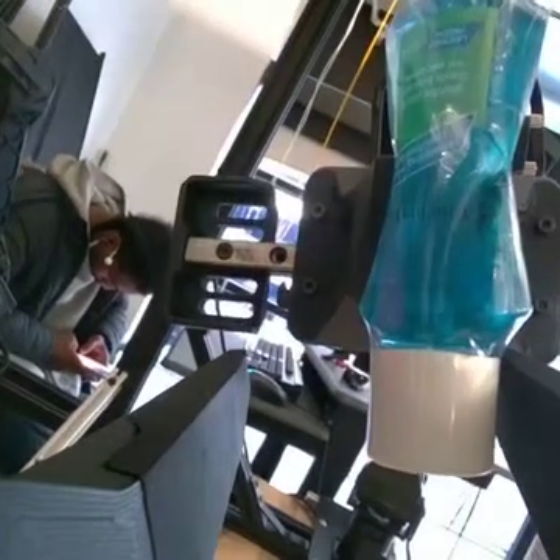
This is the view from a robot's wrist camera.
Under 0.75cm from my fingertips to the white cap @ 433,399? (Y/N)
N
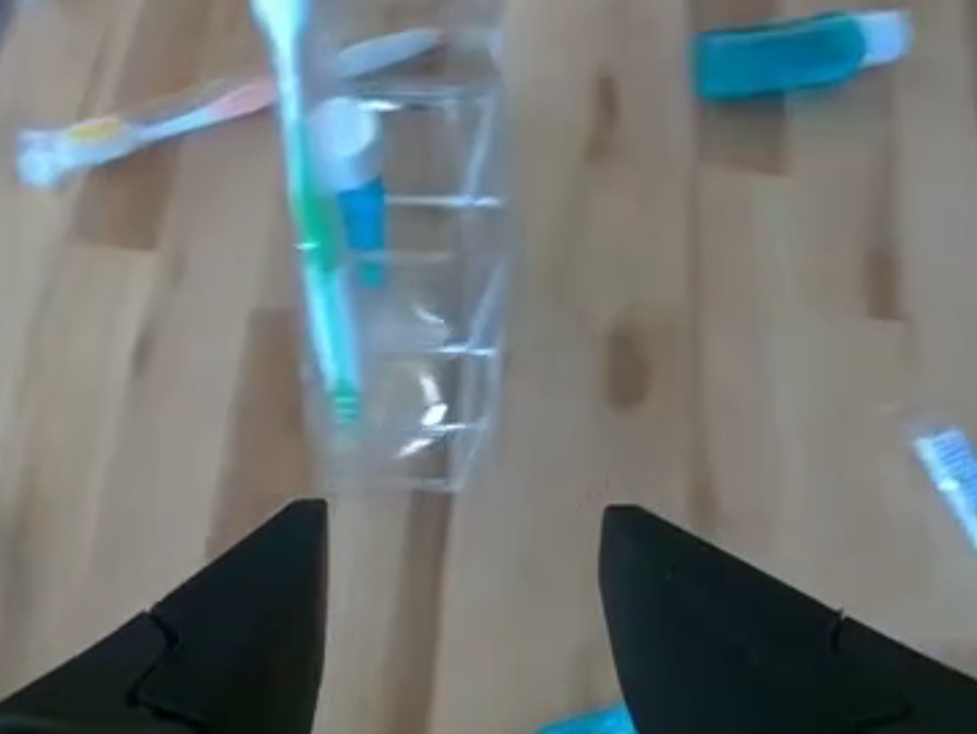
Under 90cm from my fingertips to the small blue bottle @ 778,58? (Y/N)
Y
